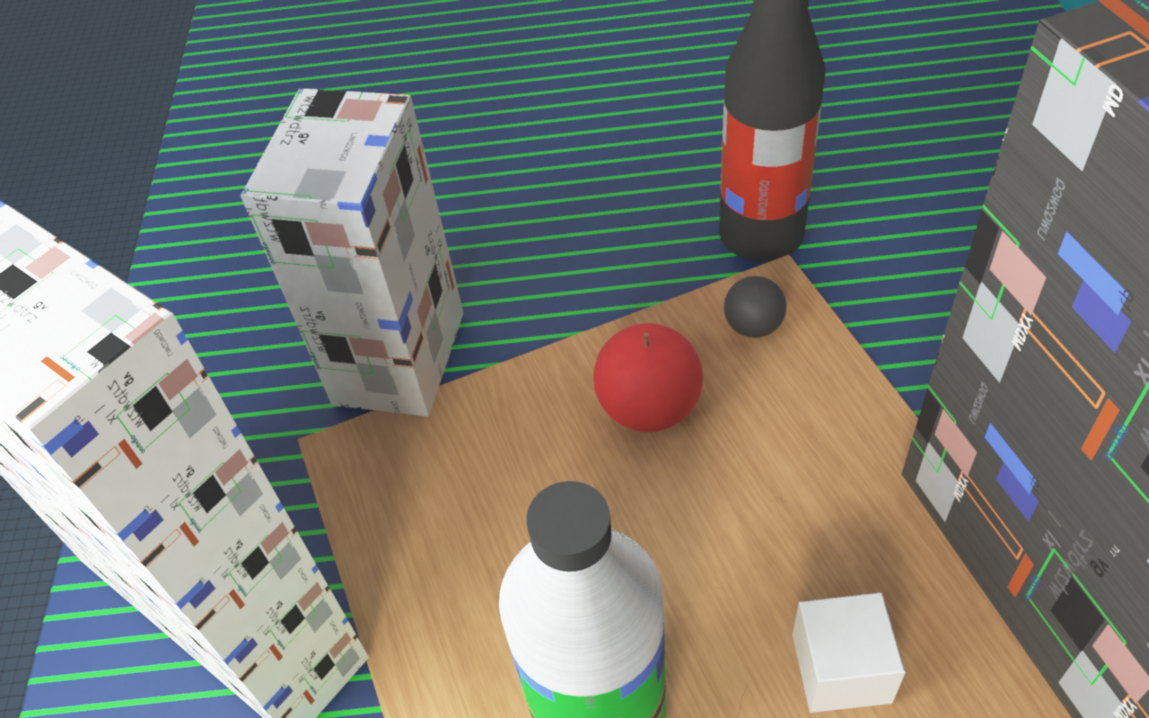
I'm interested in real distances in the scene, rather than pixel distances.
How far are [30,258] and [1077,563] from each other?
17.56 inches

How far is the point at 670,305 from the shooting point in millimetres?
715

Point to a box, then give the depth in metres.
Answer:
[359, 247], 0.555 metres

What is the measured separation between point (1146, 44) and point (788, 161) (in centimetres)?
30.6

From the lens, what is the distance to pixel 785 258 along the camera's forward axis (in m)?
0.733

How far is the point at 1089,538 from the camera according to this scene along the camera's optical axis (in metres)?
0.461

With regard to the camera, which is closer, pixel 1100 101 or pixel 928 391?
pixel 1100 101

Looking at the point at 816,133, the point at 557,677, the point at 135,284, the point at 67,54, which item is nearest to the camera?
the point at 557,677

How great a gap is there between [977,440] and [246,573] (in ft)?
1.143

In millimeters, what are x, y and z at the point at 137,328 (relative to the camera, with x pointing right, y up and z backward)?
(-143, 10, -348)

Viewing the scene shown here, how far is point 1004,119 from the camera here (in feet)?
2.648

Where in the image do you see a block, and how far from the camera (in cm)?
[846,652], 51.4 cm

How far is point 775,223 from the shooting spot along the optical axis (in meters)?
0.708

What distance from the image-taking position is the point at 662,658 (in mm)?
454

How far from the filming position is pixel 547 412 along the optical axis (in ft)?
2.192

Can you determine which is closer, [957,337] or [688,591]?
[957,337]

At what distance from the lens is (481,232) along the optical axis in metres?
0.776

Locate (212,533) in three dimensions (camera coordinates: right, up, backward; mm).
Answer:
(-143, -69, -420)

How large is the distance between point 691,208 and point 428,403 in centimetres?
24.7
